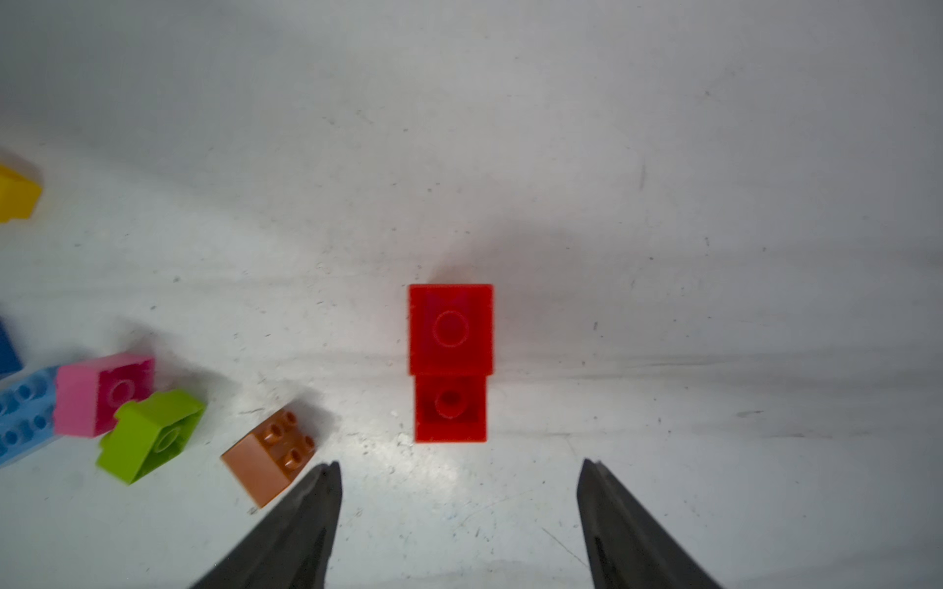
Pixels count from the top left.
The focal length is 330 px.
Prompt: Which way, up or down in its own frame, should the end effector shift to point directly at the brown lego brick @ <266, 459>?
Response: down

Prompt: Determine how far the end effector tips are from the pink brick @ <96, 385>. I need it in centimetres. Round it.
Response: about 19 cm

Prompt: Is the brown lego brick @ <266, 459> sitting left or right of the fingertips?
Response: left

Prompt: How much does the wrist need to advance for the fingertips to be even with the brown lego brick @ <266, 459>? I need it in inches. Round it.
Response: about 2 in

